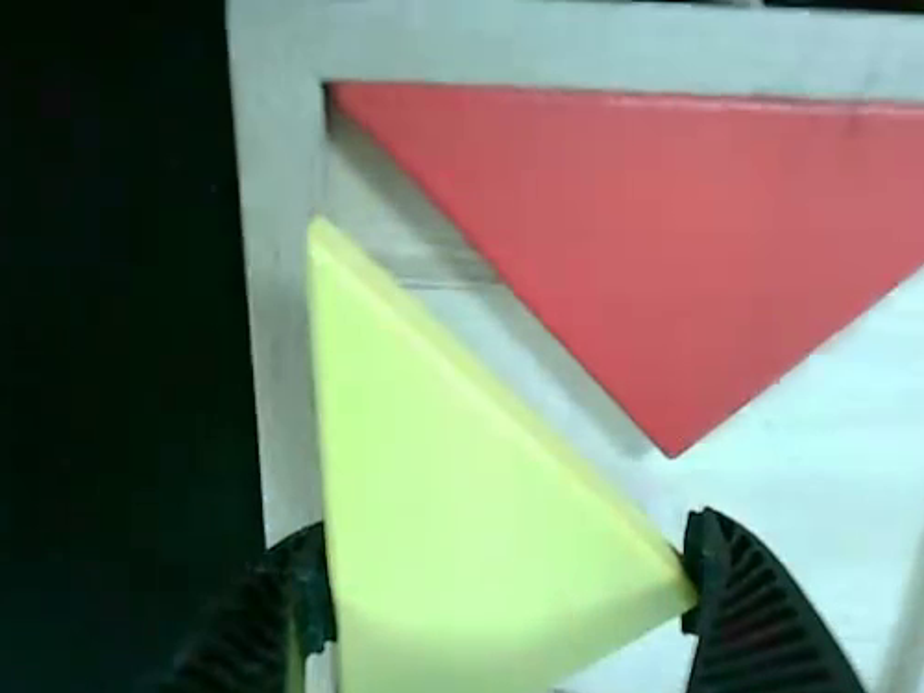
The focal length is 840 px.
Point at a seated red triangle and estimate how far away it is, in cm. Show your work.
Position in the image: (690, 224)
Edge pixels: (690, 445), (704, 98)
Size in pixels = √((704 − 690)² + (445 − 98)²) = 347 px
Physical size ≈ 5.5 cm
Depth = focal length × physical size / size in pixels = 840 × 5.5 / 347 = 13.3 cm
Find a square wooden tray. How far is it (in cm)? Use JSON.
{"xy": [274, 279], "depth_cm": 13.0}
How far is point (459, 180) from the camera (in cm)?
12.3
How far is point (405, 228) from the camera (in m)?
0.13
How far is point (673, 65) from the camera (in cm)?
11.9
